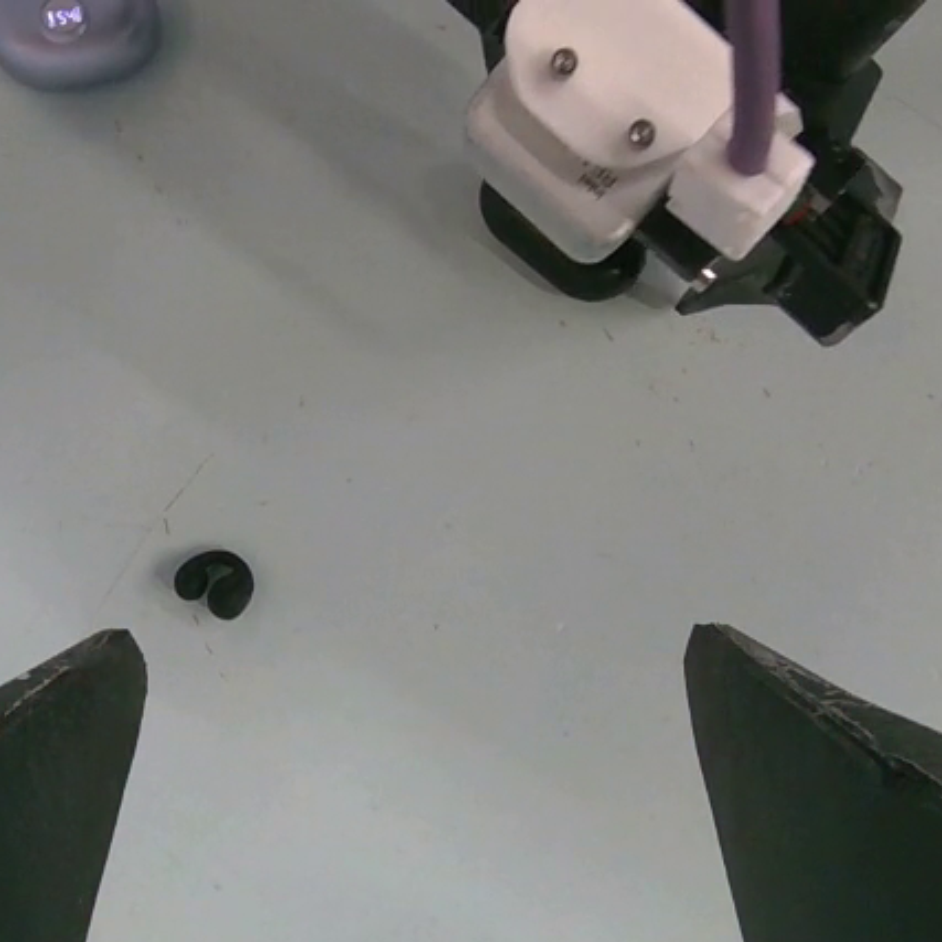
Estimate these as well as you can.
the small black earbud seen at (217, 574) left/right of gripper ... Left
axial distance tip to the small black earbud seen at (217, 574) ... 4.7 inches
